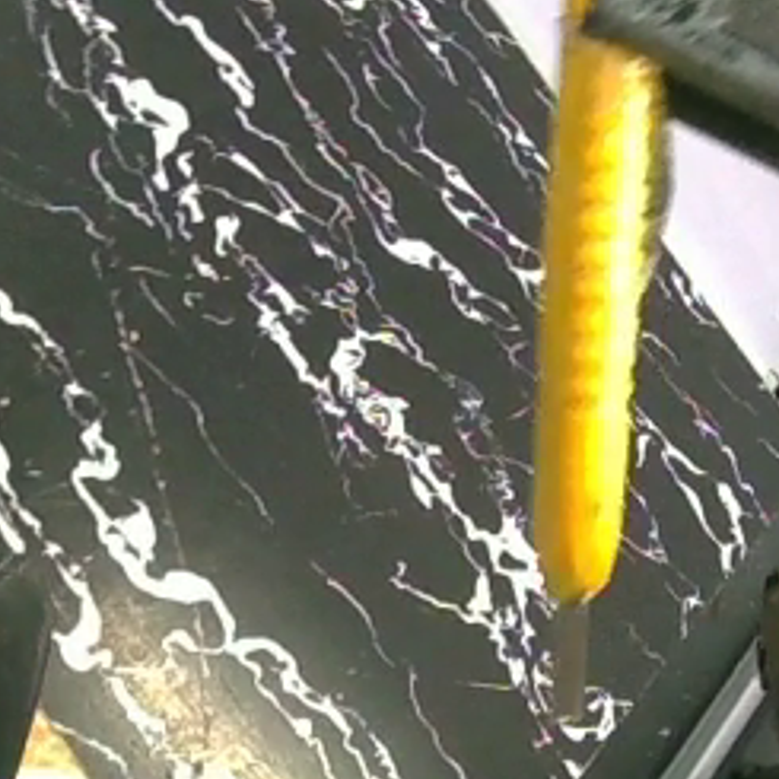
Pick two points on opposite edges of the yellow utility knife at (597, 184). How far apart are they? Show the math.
Physical span ~ 1.3 cm
Edge pixels: (548, 181), (662, 189)
Span in the image = sqrt((662 - 548)**2 + (189 - 181)**2) = 114 px
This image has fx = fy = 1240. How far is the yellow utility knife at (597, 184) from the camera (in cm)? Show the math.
Distance = focal length * physical span / span in the image = 1240 * 1.3 / 114 = 14.1 cm
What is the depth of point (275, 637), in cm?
48.6
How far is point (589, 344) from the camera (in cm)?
14.7
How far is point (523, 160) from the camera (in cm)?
69.0
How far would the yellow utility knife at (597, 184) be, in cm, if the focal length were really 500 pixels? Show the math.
Distance = focal length * physical span / span in the image = 500 * 1.3 / 114 = 5.7 cm
